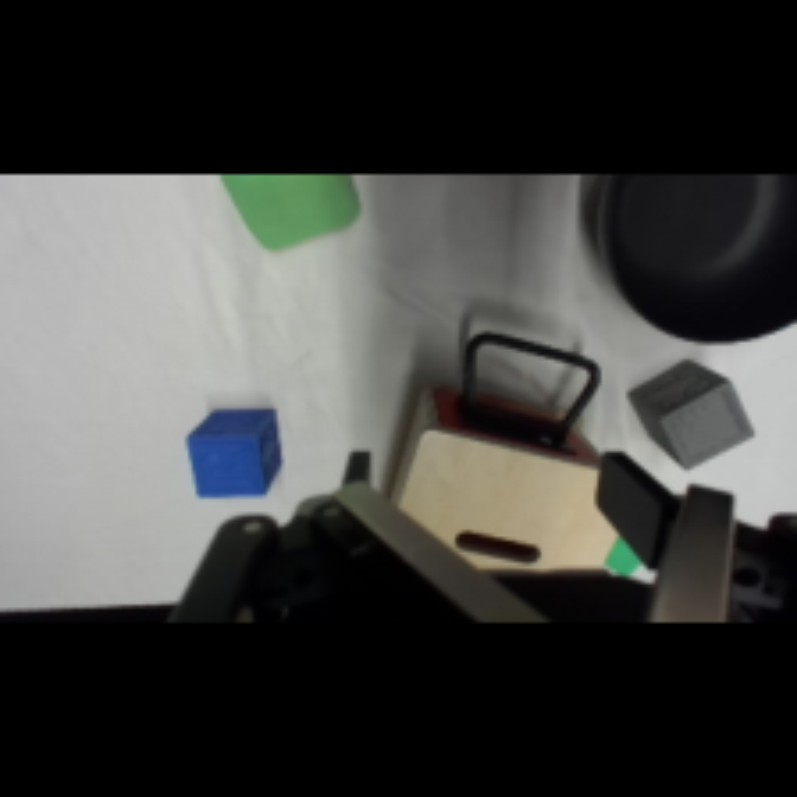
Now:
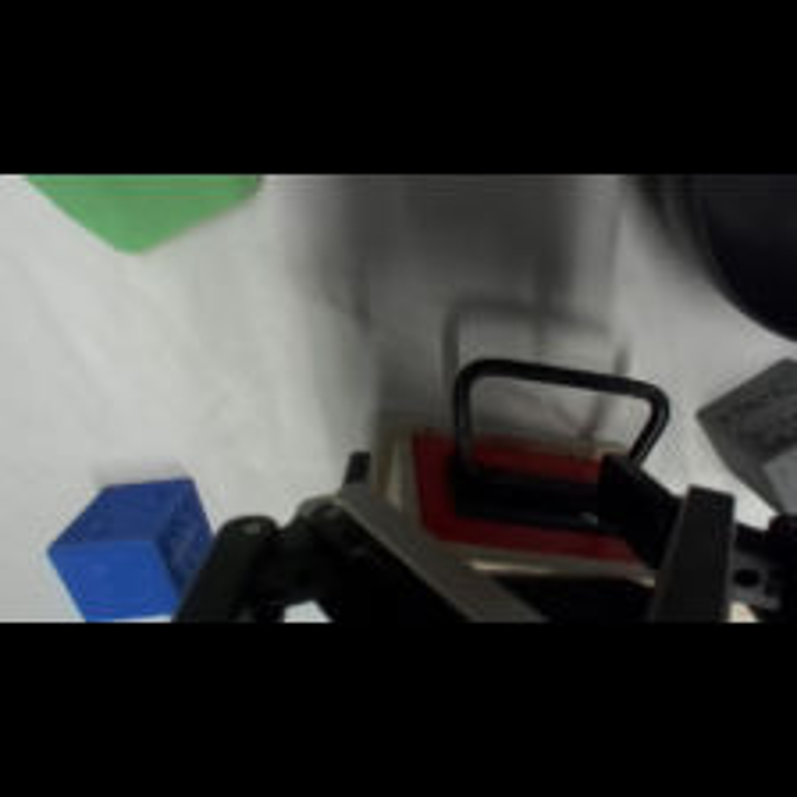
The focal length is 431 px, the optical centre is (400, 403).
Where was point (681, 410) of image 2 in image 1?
[616, 389]
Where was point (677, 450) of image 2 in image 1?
[614, 419]
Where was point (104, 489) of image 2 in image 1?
[213, 411]
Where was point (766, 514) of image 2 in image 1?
[679, 476]
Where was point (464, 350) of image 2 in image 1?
[473, 331]
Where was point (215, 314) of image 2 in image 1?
[313, 295]
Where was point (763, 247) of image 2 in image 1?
[665, 282]
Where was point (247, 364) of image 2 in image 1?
[328, 330]
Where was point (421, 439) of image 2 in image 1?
[439, 390]
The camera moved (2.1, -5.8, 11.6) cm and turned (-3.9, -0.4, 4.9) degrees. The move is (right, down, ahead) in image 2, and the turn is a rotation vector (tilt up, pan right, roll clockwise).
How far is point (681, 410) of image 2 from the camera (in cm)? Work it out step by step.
Match in image 1: (616, 389)
Lens distortion: small
With the camera's turn undone = (616, 389) rotated by (3.9, 0.4, -4.9) degrees = (618, 341)
Shift in y = 341 - 410 = -69 px
Pixels from centre = 341 - 403 = -62 px
Depth = (focal length · move down - pixels from centre · move ahead) / shift = (431 · (-5.8) - (-62) · 11.6) / (-69) = (-2499.8 - (-719.2)) / (-69) = -1780.6 / (-69) = 25.8 cm
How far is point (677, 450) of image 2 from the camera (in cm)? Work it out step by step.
Match in image 1: (614, 419)
Lens distortion: small
With the camera's turn undone = (614, 419) rotated by (3.9, 0.4, -4.9) degrees = (617, 371)
Shift in y = 371 - 450 = -79 px
Pixels from centre = 371 - 403 = -32 px
Depth = (focal length · move down - pixels from centre · move ahead) / shift = (431 · (-5.8) - (-32) · 11.6) / (-79) = (-2499.8 - (-371.2)) / (-79) = -2128.6 / (-79) = 26.9 cm
